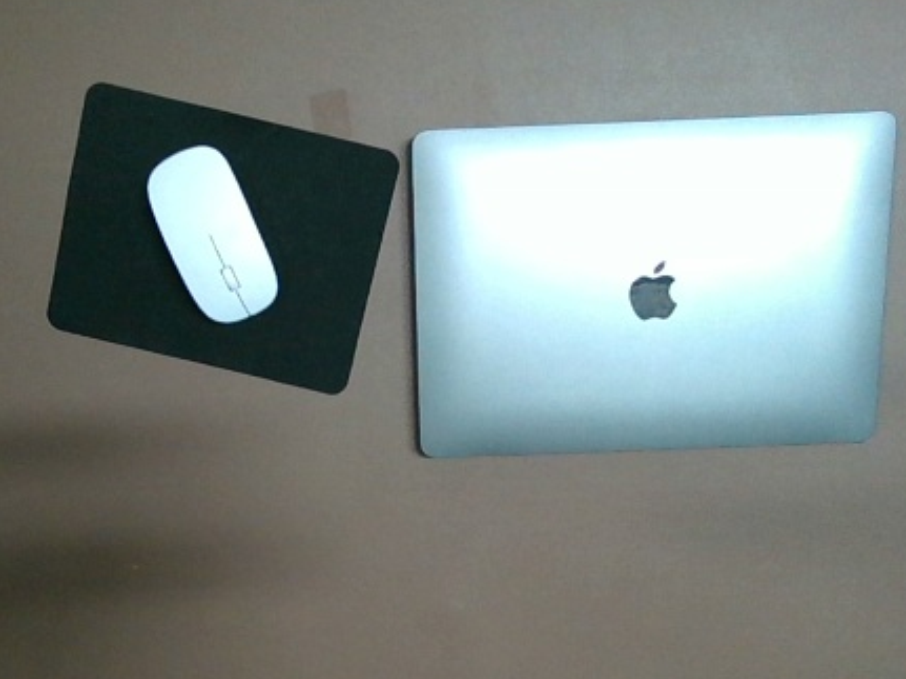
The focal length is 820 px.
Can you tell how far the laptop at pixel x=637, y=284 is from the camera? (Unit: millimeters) 524 mm
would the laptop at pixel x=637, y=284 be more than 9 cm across yes
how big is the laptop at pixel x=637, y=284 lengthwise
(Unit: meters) 0.302 m
